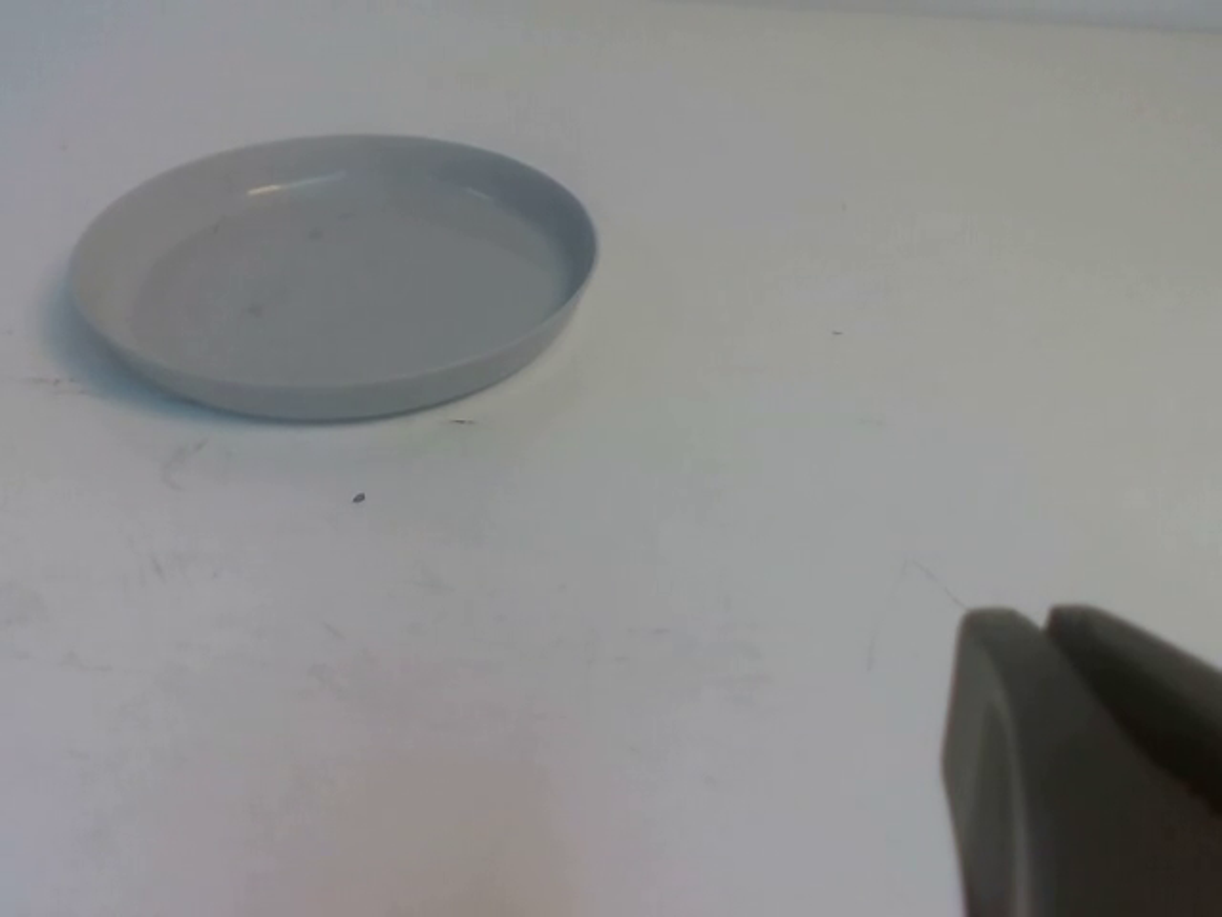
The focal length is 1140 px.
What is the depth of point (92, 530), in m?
0.300
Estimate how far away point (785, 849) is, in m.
0.238
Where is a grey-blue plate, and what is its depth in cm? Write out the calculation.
Location: (337, 266)
Edges: (65, 279), (587, 279)
Size in pixels = 587 - 65 = 522 px
True size ≈ 16.3 cm
Distance = focal length · true size / size in pixels = 1140 · 16.3 / 522 = 35.6 cm
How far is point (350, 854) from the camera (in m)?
0.232
